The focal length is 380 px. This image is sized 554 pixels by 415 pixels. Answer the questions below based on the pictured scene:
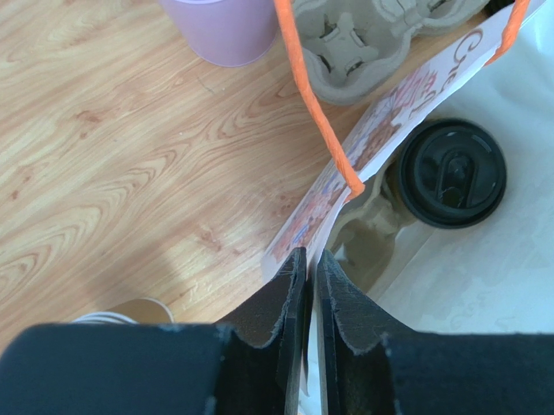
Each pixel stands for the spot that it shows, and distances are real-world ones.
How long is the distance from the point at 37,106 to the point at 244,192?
236 millimetres

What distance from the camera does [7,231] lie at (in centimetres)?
42.8

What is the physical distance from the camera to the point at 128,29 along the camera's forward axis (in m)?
0.411

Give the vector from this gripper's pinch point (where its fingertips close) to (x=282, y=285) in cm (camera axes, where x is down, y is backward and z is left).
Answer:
(0.1, 4.8, 1.2)

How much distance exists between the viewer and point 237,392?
0.039m

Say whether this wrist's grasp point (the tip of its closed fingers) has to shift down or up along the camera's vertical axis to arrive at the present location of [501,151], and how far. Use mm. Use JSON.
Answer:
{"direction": "up", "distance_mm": 64}

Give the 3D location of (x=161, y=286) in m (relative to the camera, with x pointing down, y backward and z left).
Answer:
(0.087, -0.423, 0.126)

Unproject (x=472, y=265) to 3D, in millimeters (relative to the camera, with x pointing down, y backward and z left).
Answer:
(45, -276, -152)

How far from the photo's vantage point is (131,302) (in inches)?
15.68

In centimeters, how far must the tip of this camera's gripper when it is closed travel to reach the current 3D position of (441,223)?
18.2

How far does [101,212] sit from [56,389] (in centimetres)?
42.6

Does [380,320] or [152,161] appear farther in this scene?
[152,161]

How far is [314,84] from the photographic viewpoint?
1.116 ft

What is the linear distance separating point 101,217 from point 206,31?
228 millimetres

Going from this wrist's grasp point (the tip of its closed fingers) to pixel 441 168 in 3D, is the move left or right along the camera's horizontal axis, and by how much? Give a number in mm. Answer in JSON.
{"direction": "right", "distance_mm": 114}

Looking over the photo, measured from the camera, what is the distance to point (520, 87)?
0.218 m

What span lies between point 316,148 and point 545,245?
0.238m

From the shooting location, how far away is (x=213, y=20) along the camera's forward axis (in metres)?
0.300

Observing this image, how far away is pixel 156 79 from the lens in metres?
0.412

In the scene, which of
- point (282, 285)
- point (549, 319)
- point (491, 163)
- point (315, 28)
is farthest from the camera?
point (315, 28)

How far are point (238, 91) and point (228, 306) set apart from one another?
23.5 centimetres

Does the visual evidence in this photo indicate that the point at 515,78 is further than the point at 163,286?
No

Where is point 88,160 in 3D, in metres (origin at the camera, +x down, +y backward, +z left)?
(-0.050, -0.420, 0.200)

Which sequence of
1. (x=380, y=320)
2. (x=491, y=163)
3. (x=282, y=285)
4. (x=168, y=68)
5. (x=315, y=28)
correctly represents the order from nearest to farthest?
(x=380, y=320) < (x=282, y=285) < (x=491, y=163) < (x=315, y=28) < (x=168, y=68)

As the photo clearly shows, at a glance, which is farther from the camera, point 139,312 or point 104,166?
point 104,166

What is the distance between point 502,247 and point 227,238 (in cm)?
27.0

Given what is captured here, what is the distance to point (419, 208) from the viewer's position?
0.293m
